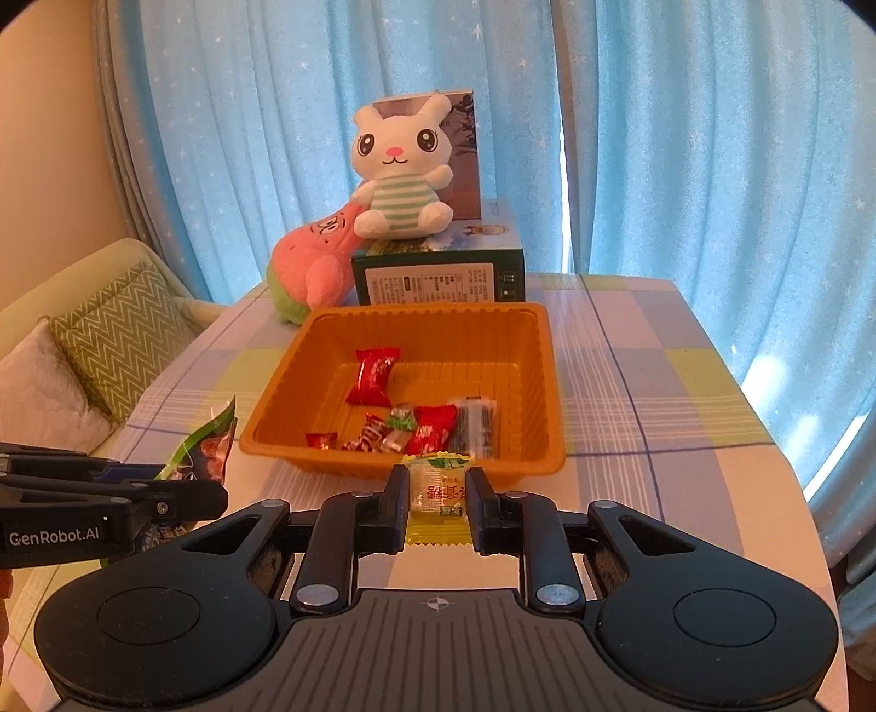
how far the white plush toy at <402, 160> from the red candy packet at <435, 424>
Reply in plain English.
A string stretched from the white plush toy at <402, 160> to the red candy packet at <435, 424> would measure 297mm.
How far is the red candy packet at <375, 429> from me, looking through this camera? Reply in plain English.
The distance from the camera to the red candy packet at <375, 429> is 383mm.
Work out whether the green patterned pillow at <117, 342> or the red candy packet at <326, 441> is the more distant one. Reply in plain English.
Between the green patterned pillow at <117, 342> and the red candy packet at <326, 441>, the one lying at greater depth is the green patterned pillow.
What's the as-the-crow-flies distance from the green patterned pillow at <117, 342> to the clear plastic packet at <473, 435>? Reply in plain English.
The vector from the green patterned pillow at <117, 342> to the clear plastic packet at <473, 435> has a length of 1094mm.
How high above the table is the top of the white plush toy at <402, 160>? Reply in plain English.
The top of the white plush toy at <402, 160> is 280mm above the table.
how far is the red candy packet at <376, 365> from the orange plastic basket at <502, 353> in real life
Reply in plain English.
Going straight from the orange plastic basket at <502, 353> to the red candy packet at <376, 365> covers 141mm.
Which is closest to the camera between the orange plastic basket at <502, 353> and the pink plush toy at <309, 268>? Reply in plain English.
Comparing how far the orange plastic basket at <502, 353> and the pink plush toy at <309, 268> are from the camera, the nearer is the orange plastic basket.
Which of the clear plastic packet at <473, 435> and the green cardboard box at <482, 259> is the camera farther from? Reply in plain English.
Of the clear plastic packet at <473, 435> and the green cardboard box at <482, 259>, the more remote from the camera is the green cardboard box.
